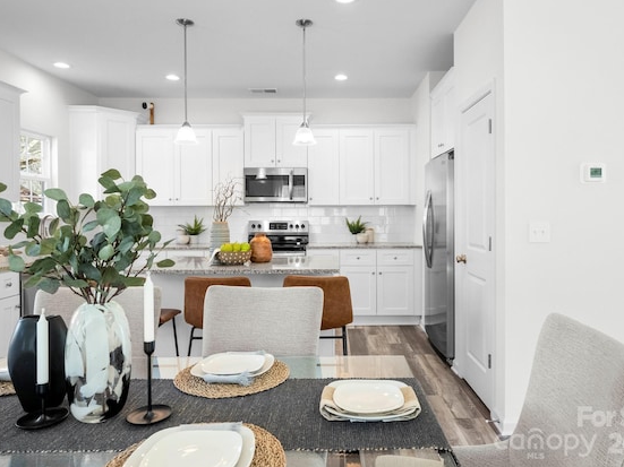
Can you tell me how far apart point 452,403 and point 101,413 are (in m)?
2.44

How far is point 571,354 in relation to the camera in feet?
3.58

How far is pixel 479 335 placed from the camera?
2951 millimetres

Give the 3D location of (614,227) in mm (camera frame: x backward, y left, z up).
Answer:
(-2455, -1644, 31)

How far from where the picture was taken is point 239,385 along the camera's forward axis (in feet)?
4.31

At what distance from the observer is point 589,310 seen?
2469mm

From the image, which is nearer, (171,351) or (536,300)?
(536,300)

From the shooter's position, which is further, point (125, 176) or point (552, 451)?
point (125, 176)

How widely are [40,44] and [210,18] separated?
1639 mm

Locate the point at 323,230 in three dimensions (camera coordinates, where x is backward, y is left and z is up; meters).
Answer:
(-5.75, -0.14, 0.04)

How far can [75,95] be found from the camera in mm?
5257

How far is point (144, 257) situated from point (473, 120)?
372cm

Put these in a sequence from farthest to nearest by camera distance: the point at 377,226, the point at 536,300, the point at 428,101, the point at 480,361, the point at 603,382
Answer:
the point at 377,226 → the point at 428,101 → the point at 480,361 → the point at 536,300 → the point at 603,382

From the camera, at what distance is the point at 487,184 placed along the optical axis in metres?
2.77

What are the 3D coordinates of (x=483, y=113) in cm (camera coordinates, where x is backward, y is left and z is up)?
(-282, -106, 74)

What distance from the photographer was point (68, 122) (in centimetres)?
514

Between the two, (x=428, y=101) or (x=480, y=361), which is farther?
(x=428, y=101)

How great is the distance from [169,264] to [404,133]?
4.58 meters

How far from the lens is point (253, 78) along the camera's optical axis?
4.88 meters

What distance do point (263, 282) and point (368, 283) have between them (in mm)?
2342

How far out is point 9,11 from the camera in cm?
336

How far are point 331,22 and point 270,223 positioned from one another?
9.06 feet

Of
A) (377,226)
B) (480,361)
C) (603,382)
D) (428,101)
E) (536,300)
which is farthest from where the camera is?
(377,226)
